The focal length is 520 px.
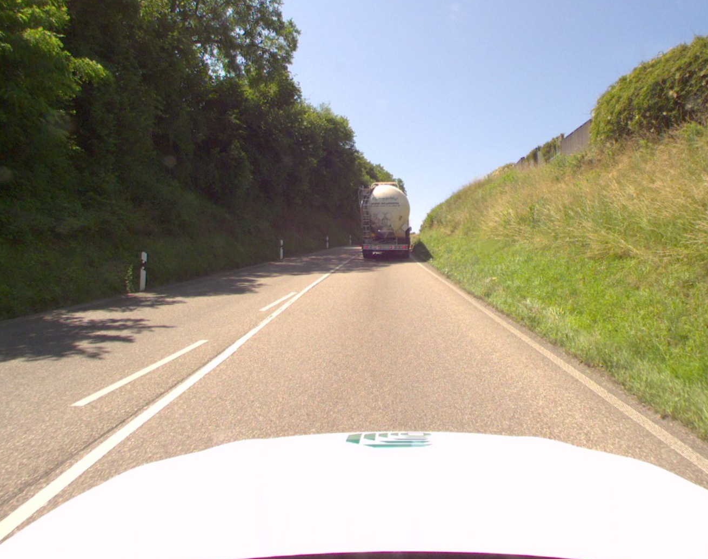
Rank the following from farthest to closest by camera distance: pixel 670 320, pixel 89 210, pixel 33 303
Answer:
pixel 89 210
pixel 33 303
pixel 670 320

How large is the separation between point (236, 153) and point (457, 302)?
19088 millimetres

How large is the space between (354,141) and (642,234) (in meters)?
42.9

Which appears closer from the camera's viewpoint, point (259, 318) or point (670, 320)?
point (670, 320)

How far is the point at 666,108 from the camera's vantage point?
55.4 feet

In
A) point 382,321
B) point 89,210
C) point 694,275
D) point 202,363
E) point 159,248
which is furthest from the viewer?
point 159,248

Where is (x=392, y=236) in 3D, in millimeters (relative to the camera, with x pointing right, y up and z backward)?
(1999, 2159, -26163)

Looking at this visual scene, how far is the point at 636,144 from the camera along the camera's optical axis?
604 inches

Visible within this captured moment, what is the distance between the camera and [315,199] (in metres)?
51.0

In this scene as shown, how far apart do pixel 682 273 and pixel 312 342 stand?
5903 millimetres

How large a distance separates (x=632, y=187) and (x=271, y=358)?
922 centimetres

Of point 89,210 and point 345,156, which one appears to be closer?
point 89,210

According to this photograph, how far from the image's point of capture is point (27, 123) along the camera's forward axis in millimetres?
13845

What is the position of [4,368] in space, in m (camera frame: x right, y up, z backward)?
(-4.00, -0.98, -6.37)

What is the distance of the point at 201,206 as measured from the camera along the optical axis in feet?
84.8

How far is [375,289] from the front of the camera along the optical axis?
14543 mm

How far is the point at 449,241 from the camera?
2853 cm

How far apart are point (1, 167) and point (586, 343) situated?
14497 mm

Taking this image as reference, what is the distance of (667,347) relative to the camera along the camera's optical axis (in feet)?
20.4

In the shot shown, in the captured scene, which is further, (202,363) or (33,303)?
(33,303)

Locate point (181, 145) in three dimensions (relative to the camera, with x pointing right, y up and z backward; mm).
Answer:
(-8715, 6792, -26764)

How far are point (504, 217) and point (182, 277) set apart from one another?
468 inches

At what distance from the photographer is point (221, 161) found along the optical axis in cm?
2810
